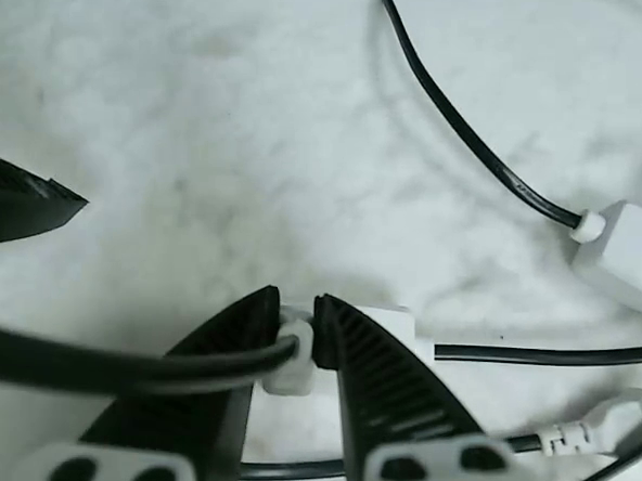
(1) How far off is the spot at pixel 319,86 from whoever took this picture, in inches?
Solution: Depth: 7.8 inches.
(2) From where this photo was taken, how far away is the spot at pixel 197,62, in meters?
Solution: It's about 0.199 meters away.
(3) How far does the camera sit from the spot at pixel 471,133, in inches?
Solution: Its depth is about 7.3 inches.
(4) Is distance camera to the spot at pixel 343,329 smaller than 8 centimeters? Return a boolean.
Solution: False
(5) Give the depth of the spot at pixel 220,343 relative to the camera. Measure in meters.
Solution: The depth is 0.110 meters.
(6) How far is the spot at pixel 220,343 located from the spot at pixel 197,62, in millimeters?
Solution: My estimate is 133 millimeters.
